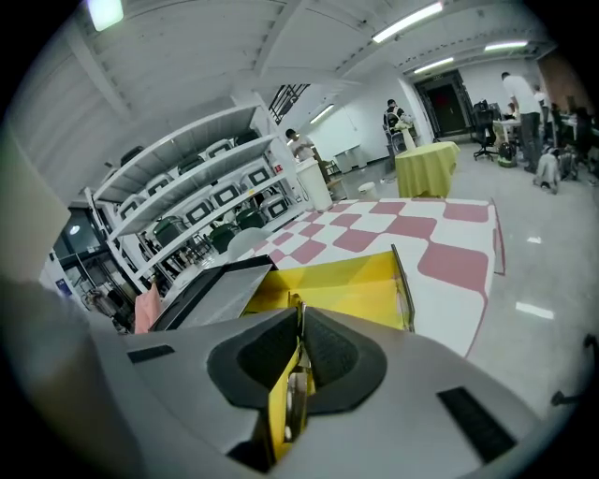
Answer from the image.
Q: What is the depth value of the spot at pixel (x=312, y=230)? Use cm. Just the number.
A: 43
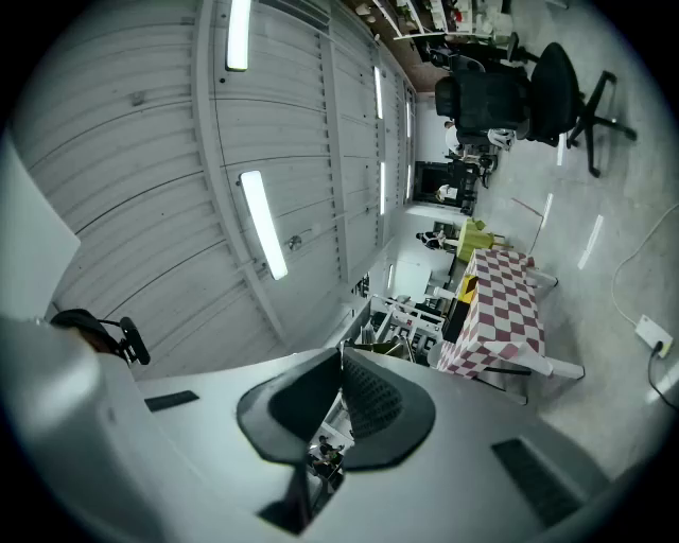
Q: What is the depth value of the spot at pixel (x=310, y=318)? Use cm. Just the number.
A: 315
